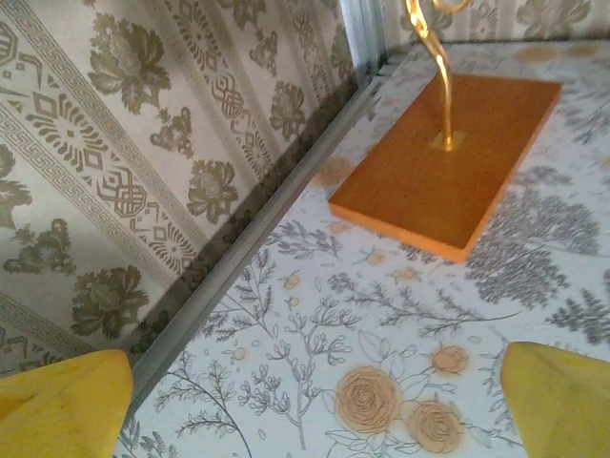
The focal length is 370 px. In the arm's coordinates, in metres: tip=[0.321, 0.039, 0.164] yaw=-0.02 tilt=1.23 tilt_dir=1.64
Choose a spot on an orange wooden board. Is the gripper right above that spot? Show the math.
Orange wooden board: at (424, 196)
Where the gripper would land: below the image
Gap right in the image ≈ 0.062 m
Gap up in the image ≈ 0.182 m
Image right, in the arm's axes = (cos(yaw), sin(yaw)) = (cos(-0.02), sin(-0.02)) = (1.000, -0.020)
Image up, in the arm's axes = (-sin(yaw), cos(yaw)) = (0.020, 1.000)
Move = gap right × image right + gap up × image up = 0.062 × (1.000, -0.020) + 0.182 × (0.020, 1.000) = (0.066, 0.181) m
New position = tip + move = (0.321, 0.039) + (0.066, 0.181) = (0.387, 0.220) m
Length of the move = √(0.066² + 0.181²) = 0.193 m
Lined up (within 0.02 m)? 0.193 ≥ 0.02, so no
